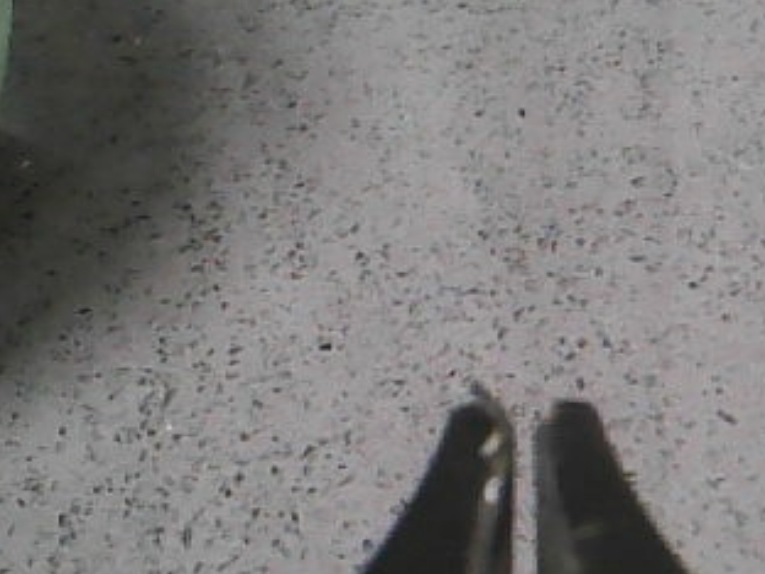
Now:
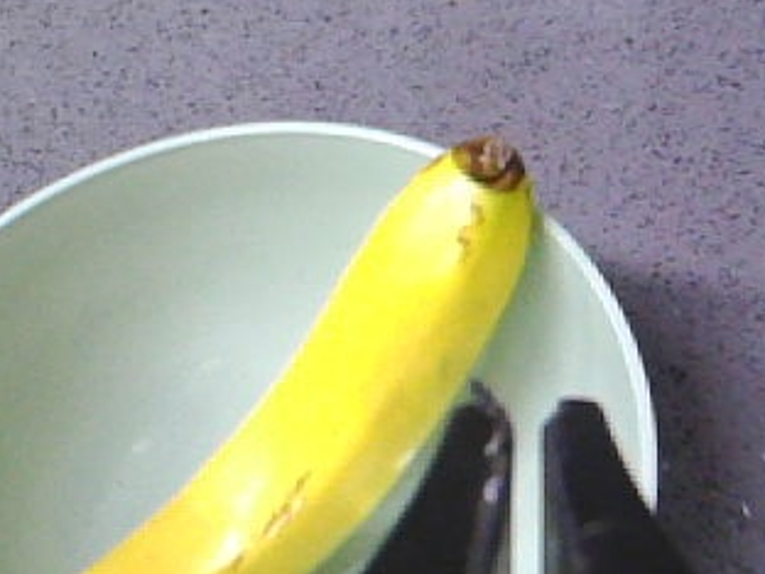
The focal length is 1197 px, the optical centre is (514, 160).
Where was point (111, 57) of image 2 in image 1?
out of view
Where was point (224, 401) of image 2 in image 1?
out of view
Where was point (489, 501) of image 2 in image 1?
on the gripper
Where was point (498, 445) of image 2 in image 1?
on the gripper
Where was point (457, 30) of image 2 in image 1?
out of view
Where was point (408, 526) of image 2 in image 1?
on the gripper
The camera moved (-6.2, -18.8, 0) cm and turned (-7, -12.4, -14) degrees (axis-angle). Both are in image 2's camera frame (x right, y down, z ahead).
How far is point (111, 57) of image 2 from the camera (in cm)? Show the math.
Same point in image 1: out of view, so can't triangulate
Estimated depth ≈ 48.4 cm
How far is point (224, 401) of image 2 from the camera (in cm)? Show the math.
Same point in image 1: out of view, so can't triangulate
Estimated depth ≈ 35.4 cm
